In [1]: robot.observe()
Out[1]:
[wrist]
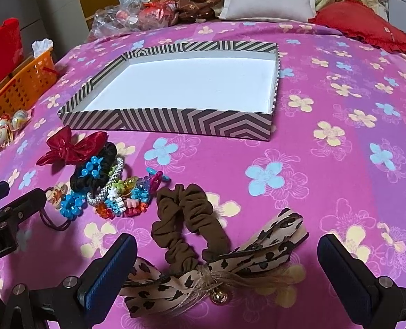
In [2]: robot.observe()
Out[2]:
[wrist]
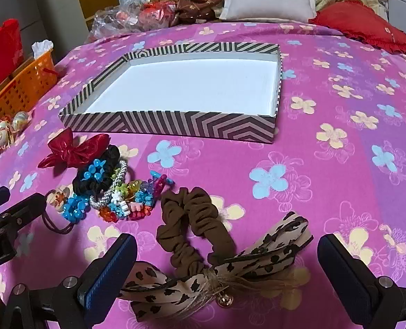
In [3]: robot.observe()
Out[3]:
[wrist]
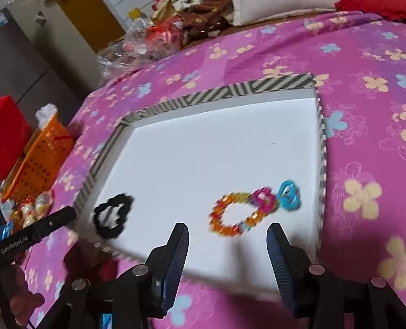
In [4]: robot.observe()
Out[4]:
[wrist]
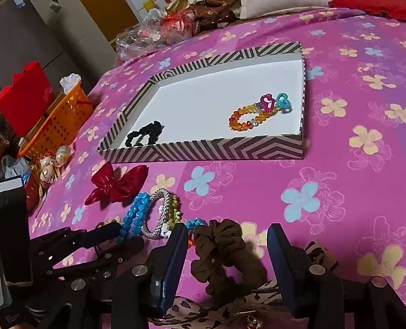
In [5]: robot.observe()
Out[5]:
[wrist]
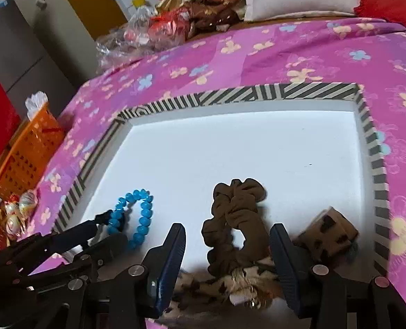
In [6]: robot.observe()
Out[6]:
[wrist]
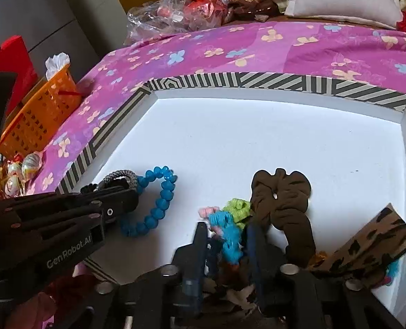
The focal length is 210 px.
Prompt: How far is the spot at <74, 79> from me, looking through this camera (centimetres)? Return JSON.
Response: {"estimate_cm": 107.0}

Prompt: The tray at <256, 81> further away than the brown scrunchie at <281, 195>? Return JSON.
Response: {"estimate": true}

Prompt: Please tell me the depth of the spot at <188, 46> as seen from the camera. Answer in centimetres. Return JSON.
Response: {"estimate_cm": 47.4}

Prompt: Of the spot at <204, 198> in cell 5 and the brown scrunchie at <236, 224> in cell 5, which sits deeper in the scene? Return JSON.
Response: {"estimate": "spot at <204, 198> in cell 5"}

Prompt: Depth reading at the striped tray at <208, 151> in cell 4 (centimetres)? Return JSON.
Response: {"estimate_cm": 23.7}

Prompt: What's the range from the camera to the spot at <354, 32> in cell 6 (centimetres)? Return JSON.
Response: {"estimate_cm": 27.9}

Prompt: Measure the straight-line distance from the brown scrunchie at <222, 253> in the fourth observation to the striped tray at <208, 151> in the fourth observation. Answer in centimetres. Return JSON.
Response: {"estimate_cm": 11.6}

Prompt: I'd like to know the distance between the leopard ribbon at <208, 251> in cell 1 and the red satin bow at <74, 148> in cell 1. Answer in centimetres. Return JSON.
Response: {"estimate_cm": 22.3}

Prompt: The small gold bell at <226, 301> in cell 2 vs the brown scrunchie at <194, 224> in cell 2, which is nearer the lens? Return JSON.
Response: {"estimate": "small gold bell"}

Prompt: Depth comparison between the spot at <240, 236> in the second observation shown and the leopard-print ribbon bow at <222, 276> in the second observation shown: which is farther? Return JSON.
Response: {"estimate": "spot at <240, 236> in the second observation shown"}

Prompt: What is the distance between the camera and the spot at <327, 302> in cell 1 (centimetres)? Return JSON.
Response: {"estimate_cm": 11.0}

